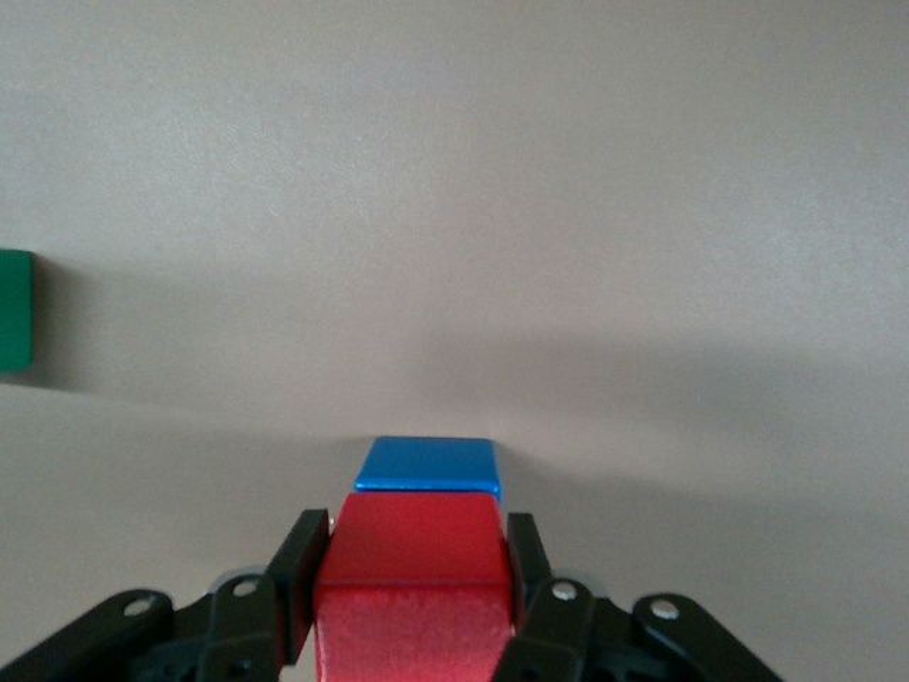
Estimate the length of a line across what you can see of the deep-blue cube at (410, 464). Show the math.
Actual span ≈ 5.0 cm
Endpoints: (363, 462), (495, 468)
Apparent span = √((495 − 363)² + (468 − 462)²) = 132 px
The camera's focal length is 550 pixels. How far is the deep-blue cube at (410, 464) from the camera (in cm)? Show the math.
Distance from the camera = focal length × actual span ÷ apparent span = 550 × 5.0 ÷ 132 = 20.8 cm
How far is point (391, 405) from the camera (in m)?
0.23
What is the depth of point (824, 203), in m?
0.21
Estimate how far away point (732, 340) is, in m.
0.22
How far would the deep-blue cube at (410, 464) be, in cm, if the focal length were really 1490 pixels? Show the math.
Distance from the camera = focal length × actual span ÷ apparent span = 1490 × 5.0 ÷ 132 = 56.4 cm
